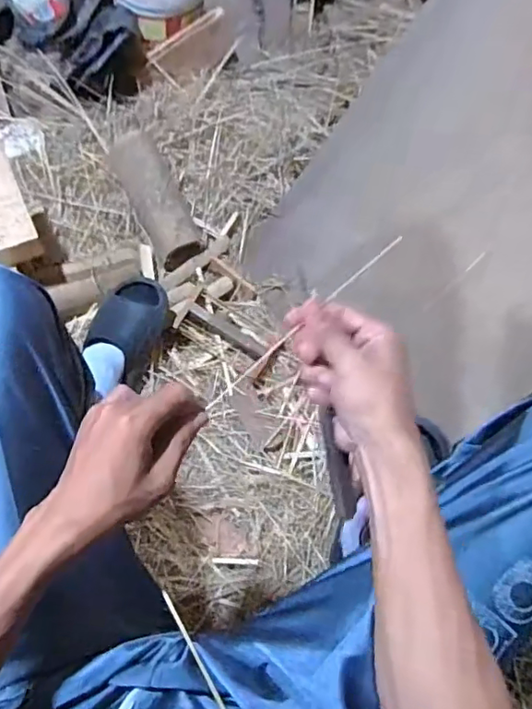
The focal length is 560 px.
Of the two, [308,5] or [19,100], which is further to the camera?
[308,5]

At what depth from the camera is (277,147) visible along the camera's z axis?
3.429ft

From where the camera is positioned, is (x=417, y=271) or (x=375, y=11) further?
(x=375, y=11)

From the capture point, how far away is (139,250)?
0.98 m

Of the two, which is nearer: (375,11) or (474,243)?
(474,243)

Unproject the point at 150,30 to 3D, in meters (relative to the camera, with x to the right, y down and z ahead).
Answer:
(-0.223, -0.589, 1.126)

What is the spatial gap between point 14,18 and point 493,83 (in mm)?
949

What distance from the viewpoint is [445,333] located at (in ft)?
2.58

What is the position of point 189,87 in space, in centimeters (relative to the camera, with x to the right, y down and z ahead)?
(-15.6, -50.0, 115.5)

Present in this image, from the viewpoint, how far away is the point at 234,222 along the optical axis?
104.5 centimetres

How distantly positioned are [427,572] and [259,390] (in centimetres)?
56.6

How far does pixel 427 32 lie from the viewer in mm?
803

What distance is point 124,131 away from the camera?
41.92 inches

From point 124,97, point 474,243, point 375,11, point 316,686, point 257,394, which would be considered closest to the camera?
point 316,686

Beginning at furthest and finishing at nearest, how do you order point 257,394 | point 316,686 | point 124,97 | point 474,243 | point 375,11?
1. point 375,11
2. point 124,97
3. point 257,394
4. point 474,243
5. point 316,686

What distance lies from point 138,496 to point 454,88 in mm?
676

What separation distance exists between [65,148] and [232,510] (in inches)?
28.47

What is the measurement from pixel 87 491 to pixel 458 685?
0.26 m

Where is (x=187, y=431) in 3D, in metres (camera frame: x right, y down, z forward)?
(-0.055, 0.055, 0.383)

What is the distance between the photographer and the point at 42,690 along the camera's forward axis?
0.39 metres

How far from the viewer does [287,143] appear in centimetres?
104.8

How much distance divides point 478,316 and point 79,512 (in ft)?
1.94

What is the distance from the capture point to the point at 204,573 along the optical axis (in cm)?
77.2
